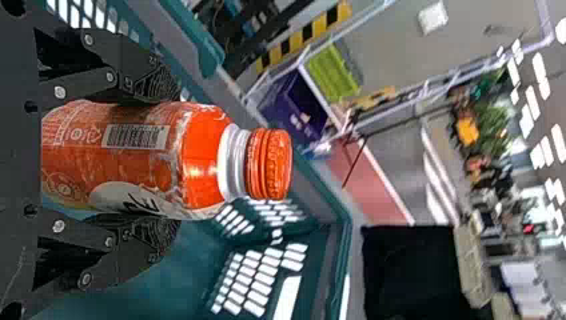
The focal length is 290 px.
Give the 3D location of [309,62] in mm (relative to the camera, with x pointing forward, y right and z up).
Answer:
(1718, 154, 577)

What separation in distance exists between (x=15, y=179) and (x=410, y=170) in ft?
15.084

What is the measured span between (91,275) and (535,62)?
247.65 inches

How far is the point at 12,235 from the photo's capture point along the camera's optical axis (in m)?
0.078

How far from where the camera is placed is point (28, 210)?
82mm

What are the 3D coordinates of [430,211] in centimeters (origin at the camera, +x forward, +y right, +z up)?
(434.9, 222.7, -79.5)

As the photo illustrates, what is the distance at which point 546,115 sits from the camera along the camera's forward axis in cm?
475.3

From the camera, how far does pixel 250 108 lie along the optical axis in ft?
1.022

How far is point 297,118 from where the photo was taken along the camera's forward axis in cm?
170.9

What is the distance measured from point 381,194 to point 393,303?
1.425 metres

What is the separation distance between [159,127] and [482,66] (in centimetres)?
186.4

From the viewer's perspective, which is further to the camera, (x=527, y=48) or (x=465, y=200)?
(x=465, y=200)

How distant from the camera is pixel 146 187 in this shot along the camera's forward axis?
133 millimetres

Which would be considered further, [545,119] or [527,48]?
[545,119]

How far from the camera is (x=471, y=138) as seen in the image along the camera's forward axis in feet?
19.290

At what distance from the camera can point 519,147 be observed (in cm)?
541.2

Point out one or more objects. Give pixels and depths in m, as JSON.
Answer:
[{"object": "orange bottle", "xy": [200, 160], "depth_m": 0.130}]
